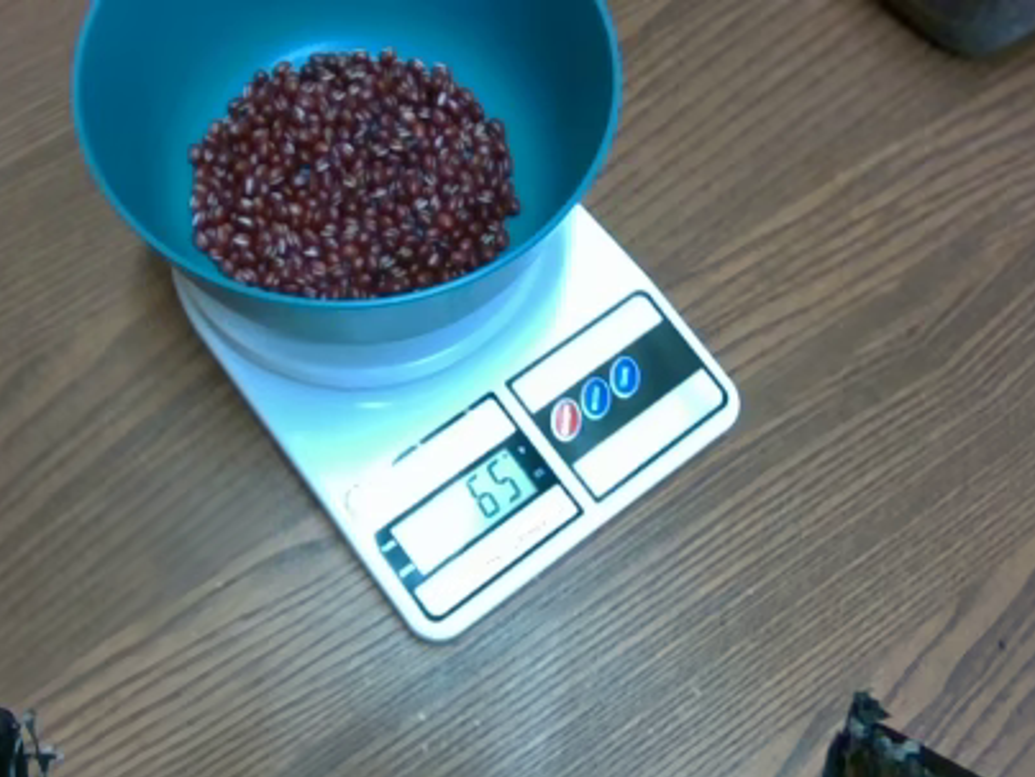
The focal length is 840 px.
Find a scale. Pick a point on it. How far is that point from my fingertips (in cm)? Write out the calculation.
Where the fingertips would meet: pixel (429, 759), depth ≈ 9.5 cm
Scale: pixel (475, 437), depth ≈ 30.3 cm
Ahead = object depth − fingertip depth = 30.3 − 9.5 = 20.8 cm
Right of the fingertips ≈ 1.5 cm
Down from the fingertips ≈ -4.4 cm
Straight-line distance = √(ahead² + right² + down²) = √(20.8² + 1.5² + (-4.4)²) = 21.3 cm
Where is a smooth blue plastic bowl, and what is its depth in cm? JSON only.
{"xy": [172, 52], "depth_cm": 28.9}
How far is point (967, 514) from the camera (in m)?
0.32
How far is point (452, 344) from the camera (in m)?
0.29
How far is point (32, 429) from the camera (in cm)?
32.2
